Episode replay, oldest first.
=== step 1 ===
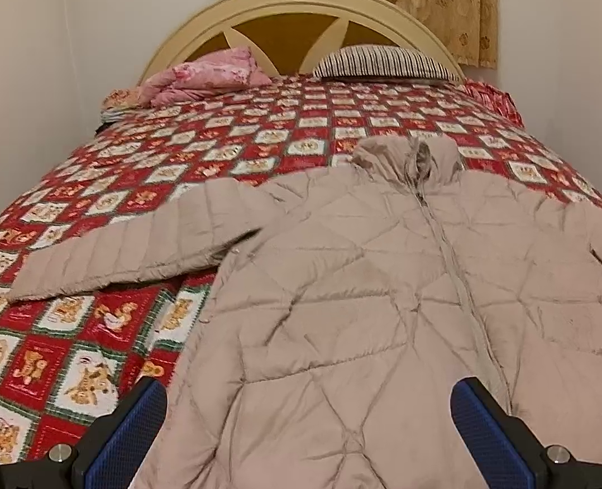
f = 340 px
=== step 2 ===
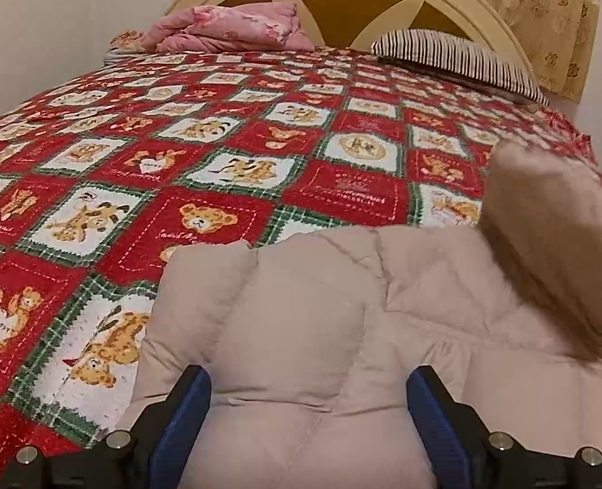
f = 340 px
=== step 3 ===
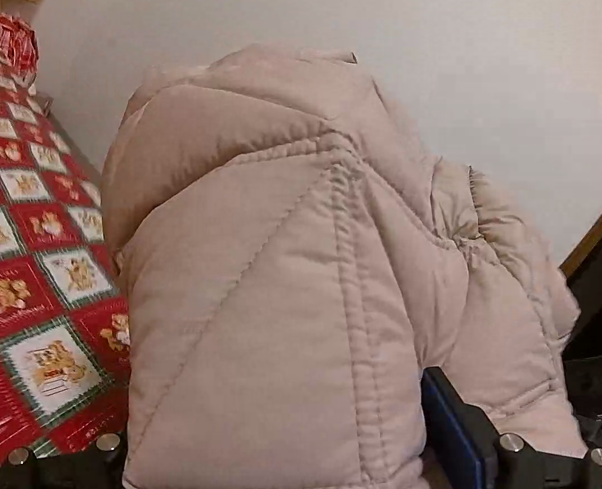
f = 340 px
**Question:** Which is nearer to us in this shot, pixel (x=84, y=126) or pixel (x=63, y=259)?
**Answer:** pixel (x=63, y=259)

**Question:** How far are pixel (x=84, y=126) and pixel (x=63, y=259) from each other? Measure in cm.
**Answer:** 155.9 cm

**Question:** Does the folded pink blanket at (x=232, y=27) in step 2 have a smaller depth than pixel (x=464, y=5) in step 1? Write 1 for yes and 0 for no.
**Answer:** 1

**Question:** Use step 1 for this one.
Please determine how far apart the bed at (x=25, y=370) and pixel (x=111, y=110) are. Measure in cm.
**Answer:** 180.2 cm

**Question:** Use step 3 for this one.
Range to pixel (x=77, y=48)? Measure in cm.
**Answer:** 137.4 cm

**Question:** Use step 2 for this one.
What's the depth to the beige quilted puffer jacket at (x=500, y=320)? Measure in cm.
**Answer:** 14.5 cm

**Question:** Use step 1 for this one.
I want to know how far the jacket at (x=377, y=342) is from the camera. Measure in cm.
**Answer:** 24.4 cm

